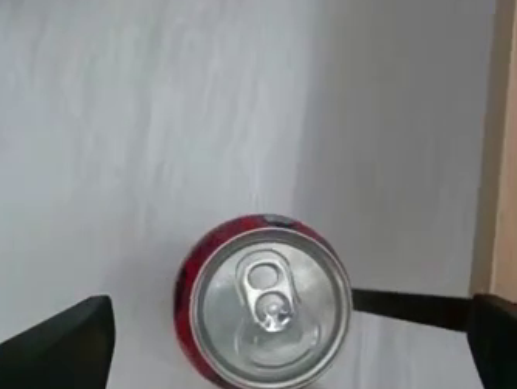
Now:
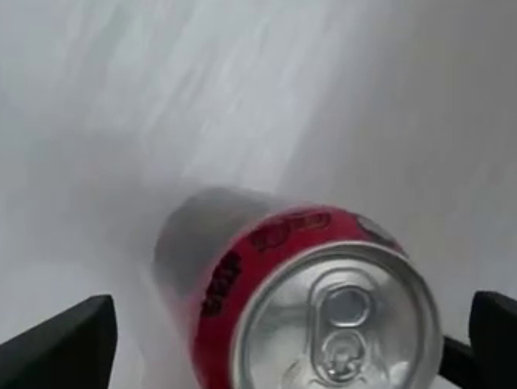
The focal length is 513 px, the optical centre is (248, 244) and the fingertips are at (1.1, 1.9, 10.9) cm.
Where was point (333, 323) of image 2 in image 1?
[258, 290]
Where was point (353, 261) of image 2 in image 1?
[264, 244]
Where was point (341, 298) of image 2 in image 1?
[259, 271]
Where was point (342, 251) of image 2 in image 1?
[251, 240]
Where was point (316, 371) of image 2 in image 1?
[258, 327]
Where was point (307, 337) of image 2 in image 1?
[243, 305]
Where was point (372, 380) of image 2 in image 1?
[306, 325]
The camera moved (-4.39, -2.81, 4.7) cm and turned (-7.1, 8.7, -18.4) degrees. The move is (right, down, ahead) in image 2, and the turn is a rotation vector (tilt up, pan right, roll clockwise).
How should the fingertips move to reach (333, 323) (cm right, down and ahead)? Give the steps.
Match in image 1: (258, 290)
Lens distortion: small
Without the rotation = (258, 290) rotated by (7.1, -8.7, 18.4) degrees = (176, 216)
Disparity in x = 176 - 333 = -157 px
Pixels from centre = 176 - 248 = -72 px
Depth = (focal length * move right - pixels from centre * move ahead) / disparity = (513 * (-4.39) - (-72) * 4.7) / (-157) = (-2252.07 - (-338.4)) / (-157) = -1913.67 / (-157) = 12.2 cm
Right of the camera = (x - centre x) * depth / focal length = (333 - 248) * 12.2 / 513 = 2.0 cm
Down from the camera = (y - centre y) * depth / focal length = (323 - 244) * 12.2 / 513 = 1.9 cm
Offset = (right, down, depth) - fingertips = (2.0, 1.9, 12.2) - (1.1, 1.9, 10.9) = (0.9, 0.0, 1.3) cm
Between the fingers? maybe
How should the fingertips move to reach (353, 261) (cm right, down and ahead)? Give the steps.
Match in image 1: (264, 244)
Lens distortion: small
Without the rotation = (264, 244) rotated by (7.1, -8.7, 18.4) degrees = (196, 173)
Disparity in x = 196 - 353 = -157 px
Pixels from centre = 196 - 248 = -52 px
Depth = (focal length * move right - pixels from centre * move ahead) / disparity = (513 * (-4.39) - (-52) * 4.7) / (-157) = (-2252.07 - (-244.4)) / (-157) = -2007.67 / (-157) = 12.8 cm
Right of the camera = (x - centre x) * depth / focal length = (353 - 248) * 12.8 / 513 = 2.6 cm
Down from the camera = (y - centre y) * depth / focal length = (261 - 244) * 12.8 / 513 = 0.4 cm
Offset = (right, down, depth) - fingertips = (2.6, 0.4, 12.8) - (1.1, 1.9, 10.9) = (1.5, -1.5, 1.9) cm
Between the fingers? no
